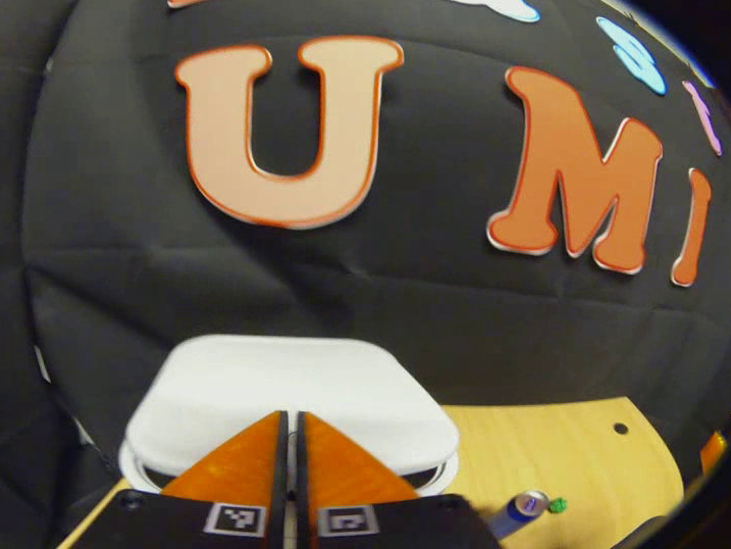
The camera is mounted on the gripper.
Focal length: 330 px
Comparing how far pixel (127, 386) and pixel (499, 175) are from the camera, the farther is pixel (127, 386).
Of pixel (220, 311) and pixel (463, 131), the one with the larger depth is pixel (220, 311).
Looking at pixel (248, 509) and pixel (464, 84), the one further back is pixel (464, 84).
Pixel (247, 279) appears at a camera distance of 50.0 cm.
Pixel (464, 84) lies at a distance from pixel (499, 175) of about 16.2 cm.
